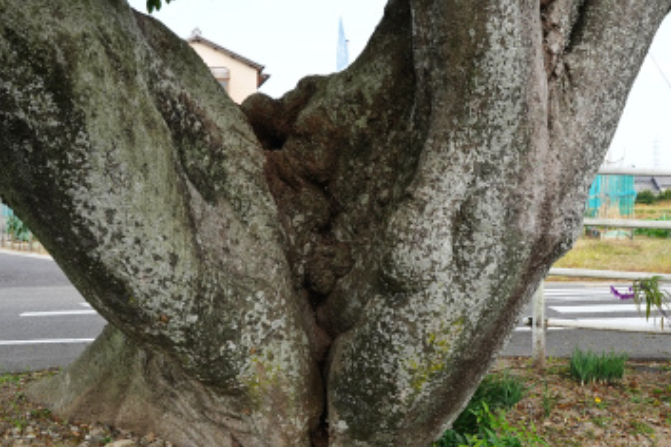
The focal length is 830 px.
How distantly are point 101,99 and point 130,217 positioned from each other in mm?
443

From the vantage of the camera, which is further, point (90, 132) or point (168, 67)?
point (168, 67)

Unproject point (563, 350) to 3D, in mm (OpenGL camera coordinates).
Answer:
(1961, -1094, -7255)

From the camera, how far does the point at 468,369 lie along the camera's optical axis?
3.38 meters

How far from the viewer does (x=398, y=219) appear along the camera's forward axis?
3.17 m

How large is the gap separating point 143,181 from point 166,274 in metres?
0.37

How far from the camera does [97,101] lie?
2994mm

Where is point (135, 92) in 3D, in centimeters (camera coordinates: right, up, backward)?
(-77, 50, -317)

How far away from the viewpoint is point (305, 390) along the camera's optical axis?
142 inches

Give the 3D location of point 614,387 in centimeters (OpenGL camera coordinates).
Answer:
(166, -97, -504)

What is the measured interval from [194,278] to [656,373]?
3.47 m

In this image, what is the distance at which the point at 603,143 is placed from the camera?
3.47 m

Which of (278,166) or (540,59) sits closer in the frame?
(540,59)

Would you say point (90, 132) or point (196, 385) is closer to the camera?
point (90, 132)

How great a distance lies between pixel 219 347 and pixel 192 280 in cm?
31

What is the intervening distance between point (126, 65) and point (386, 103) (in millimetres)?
1134

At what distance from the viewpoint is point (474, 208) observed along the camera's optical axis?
3118 millimetres

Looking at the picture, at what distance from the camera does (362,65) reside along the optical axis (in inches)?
147

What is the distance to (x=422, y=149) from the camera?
10.6 feet

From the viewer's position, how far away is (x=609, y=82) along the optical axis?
3.42 m

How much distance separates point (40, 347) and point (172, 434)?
3.89m
